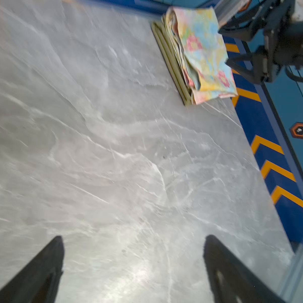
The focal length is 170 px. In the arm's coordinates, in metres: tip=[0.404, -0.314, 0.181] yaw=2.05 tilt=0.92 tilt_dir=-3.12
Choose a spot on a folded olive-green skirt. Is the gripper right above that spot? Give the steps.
Folded olive-green skirt: at (172, 66)
Spot straight below the gripper: (71, 226)
Gap right in the picture: about 0.191 m
Gap up in the picture: about 0.327 m
Picture right, in the arm's axes = (cos(yaw), sin(yaw)) = (cos(2.05), sin(2.05)) = (-0.461, 0.887)
Picture up, in the arm's axes = (-sin(yaw), cos(yaw)) = (-0.887, -0.461)
Move = gap right * picture right + gap up * picture up = 0.191 * (-0.461, 0.887) + 0.327 * (-0.887, -0.461) = (-0.378, 0.019) m
New position = tip + move = (0.404, -0.314) + (-0.378, 0.019) = (0.026, -0.295) m
Distance to move = sqrt((-0.378)^2 + 0.019^2) = 0.378 m
Lined up (within 0.02 m)? 0.378 >= 0.02, so no
